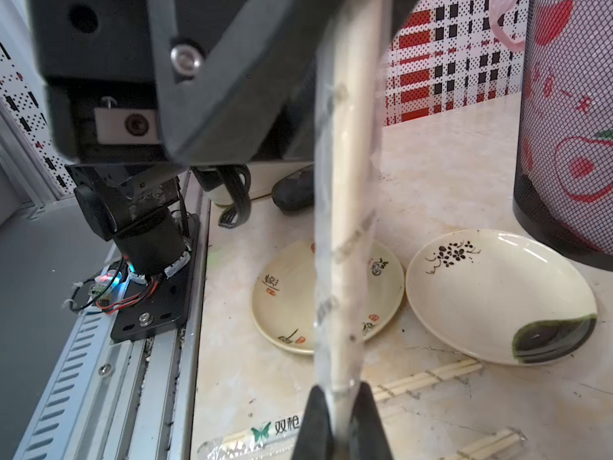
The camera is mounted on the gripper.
From where the picture was taken, the surface at (409, 391) is about 247 millimetres away.
From where the picture was taken, the surface at (186, 65) is about 81 millimetres away.
From where the picture was taken, the surface at (406, 302) is about 312 millimetres away.
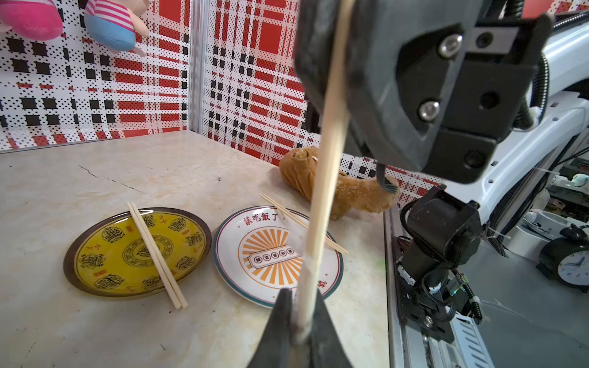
From where the picture was taken, the surface at (311, 165) is about 461 millimetres away.
From where the picture was taken, the orange sunburst at (260, 245) is about 334 millimetres away.
From where the picture was taken, the surface at (108, 44) is about 437 millimetres away.
